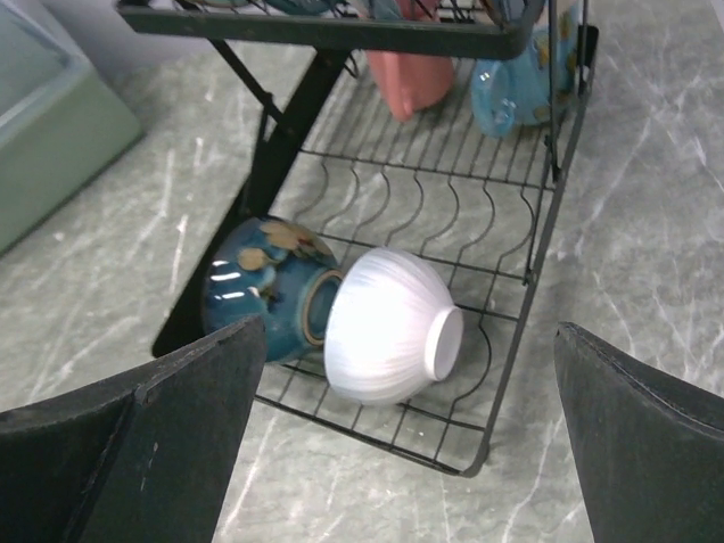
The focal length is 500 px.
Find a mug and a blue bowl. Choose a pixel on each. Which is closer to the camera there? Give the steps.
Mug: pixel (511, 92), depth ≈ 43.5 cm
Blue bowl: pixel (273, 278), depth ≈ 35.3 cm
Compare the depths: 35.3 < 43.5
Closer: blue bowl
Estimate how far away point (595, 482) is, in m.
0.111
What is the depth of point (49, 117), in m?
0.541
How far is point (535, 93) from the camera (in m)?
0.445
